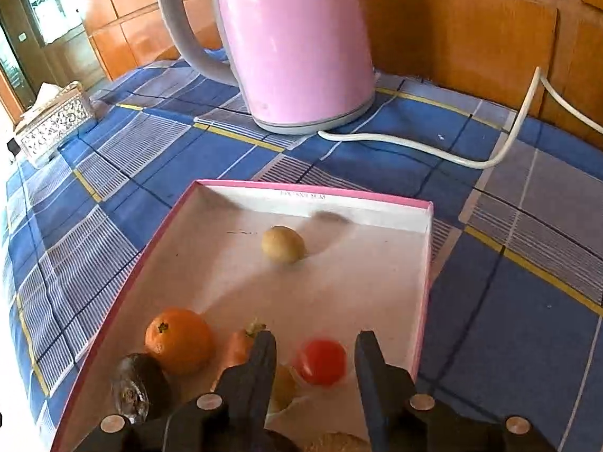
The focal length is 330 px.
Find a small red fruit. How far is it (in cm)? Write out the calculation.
Position in the image: (321, 360)
Endpoints: (318, 386), (325, 338)
Size in pixels = √((325 - 318)² + (386 - 338)²) = 49 px
Physical size ≈ 2.4 cm
Distance from the camera = focal length × physical size / size in pixels = 330 × 2.4 / 49 = 16.2 cm
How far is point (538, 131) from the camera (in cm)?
27.0
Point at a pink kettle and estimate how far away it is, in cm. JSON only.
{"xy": [280, 17], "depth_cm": 22.1}
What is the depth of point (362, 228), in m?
0.22
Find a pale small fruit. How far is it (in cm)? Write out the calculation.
Position in the image: (283, 244)
Endpoints: (261, 245), (305, 245)
Size in pixels = 305 - 261 = 44 px
Physical size ≈ 2.8 cm
Distance from the camera = focal length × physical size / size in pixels = 330 × 2.8 / 44 = 21.0 cm
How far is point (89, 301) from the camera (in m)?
0.23
